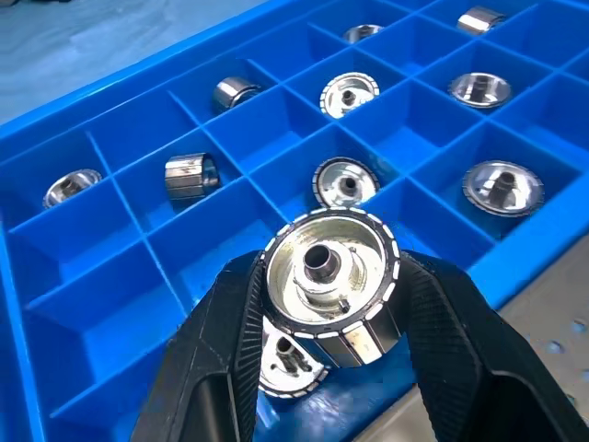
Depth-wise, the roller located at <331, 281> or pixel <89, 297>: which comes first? Of the roller located at <331, 281> and pixel <89, 297>, the lower depth value goes to the roller located at <331, 281>.
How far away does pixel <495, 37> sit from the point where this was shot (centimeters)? Looking through the camera, pixel <495, 37> is about 21.3 cm away.
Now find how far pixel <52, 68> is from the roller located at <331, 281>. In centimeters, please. Between the roller located at <331, 281> and pixel <52, 68>, the distance is 42.7 cm.
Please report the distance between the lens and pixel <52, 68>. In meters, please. Pixel <52, 68> has a depth from the camera of 0.381 m.
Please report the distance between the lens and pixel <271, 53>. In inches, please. Relative to the camera, pixel <271, 53> sits at a depth of 9.5 in.
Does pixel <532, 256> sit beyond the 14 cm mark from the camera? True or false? False
